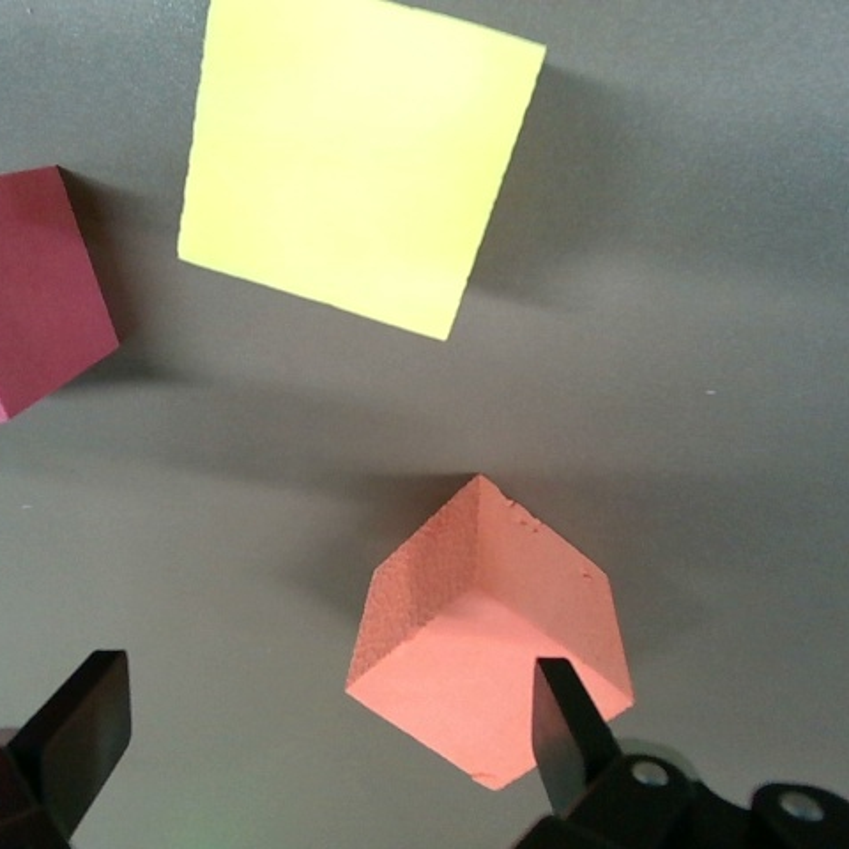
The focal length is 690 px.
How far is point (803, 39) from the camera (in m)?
0.165
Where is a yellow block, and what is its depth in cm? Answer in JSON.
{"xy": [359, 122], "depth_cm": 13.4}
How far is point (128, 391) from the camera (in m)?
0.241
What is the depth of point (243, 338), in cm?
22.4
